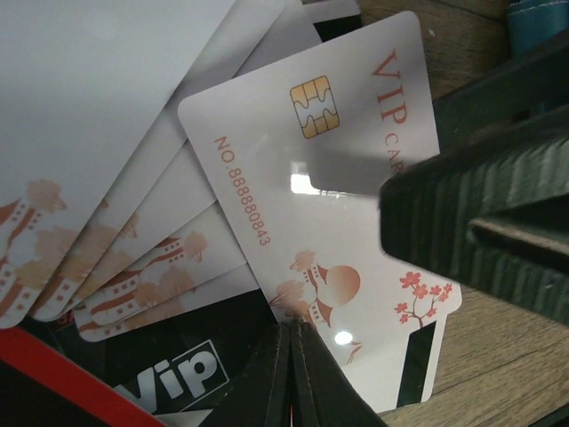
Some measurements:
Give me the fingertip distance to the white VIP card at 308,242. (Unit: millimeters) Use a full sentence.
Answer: Right now, the white VIP card at 308,242 is 30 millimeters from the gripper tips.
